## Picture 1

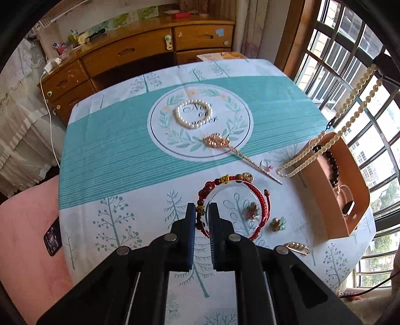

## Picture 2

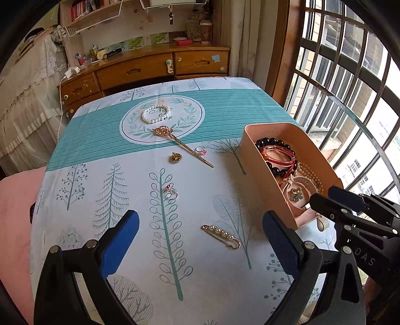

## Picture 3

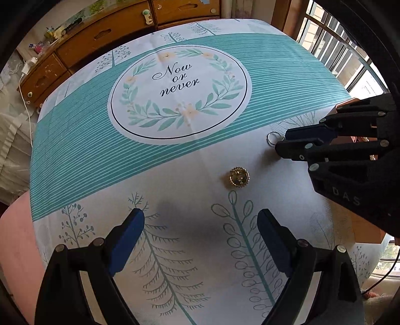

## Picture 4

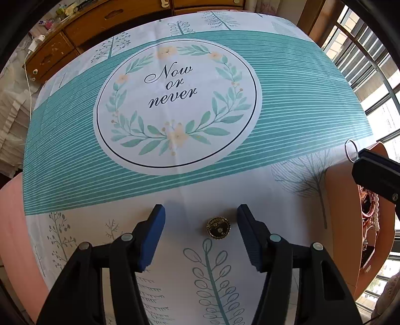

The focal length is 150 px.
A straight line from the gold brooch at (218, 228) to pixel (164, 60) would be 205 mm long.
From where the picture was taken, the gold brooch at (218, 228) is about 119 mm away.
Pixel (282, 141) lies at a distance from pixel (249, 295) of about 159 mm.
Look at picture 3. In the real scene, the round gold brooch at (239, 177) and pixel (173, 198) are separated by 64 mm, point to point.
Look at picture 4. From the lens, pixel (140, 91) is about 152 mm away.
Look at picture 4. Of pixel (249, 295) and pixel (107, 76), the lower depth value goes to pixel (249, 295).
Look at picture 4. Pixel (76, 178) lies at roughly 137 mm from the camera.
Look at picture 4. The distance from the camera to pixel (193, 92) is 149 mm.
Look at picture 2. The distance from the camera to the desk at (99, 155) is 266 mm.
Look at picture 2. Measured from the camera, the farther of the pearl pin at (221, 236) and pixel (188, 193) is pixel (188, 193).
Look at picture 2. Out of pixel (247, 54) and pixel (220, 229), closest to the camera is pixel (220, 229).
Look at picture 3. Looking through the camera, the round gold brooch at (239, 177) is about 137 mm away.
